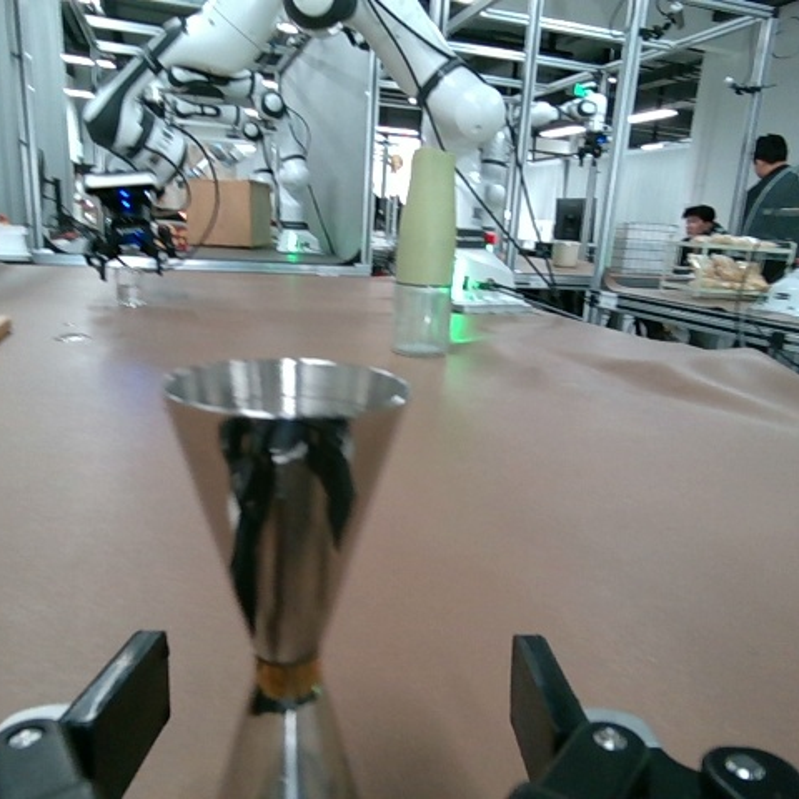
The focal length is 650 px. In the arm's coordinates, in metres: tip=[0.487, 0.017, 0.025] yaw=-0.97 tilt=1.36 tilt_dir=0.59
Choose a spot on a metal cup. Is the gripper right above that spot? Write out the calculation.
Metal cup: at (285, 548)
Going straight down, the gripper lands at: (341, 650)
Offset right in the picture: about -0.010 m
Offset up in the picture: about -0.033 m (measured in the arm's xy plane; from this camera angle, the point appears above the landing spot)
Picture right, in the arm's axes = (cos(yaw), sin(yaw)) = (cos(-0.97), sin(-0.97)) = (0.565, -0.825)
Picture up, in the arm's axes = (-sin(yaw), cos(yaw)) = (0.825, 0.565)
Move = offset right * picture right + offset up * picture up = -0.010 * (0.565, -0.825) + (-0.033) * (0.825, 0.565) = (-0.033, -0.010) m
New position = tip + move = (0.487, 0.017) + (-0.033, -0.010) = (0.454, 0.007) m
Length of the move = sqrt((-0.033)^2 + (-0.010)^2) = 0.034 m
Lined up (within 0.02 m)? 0.034 >= 0.02, so no
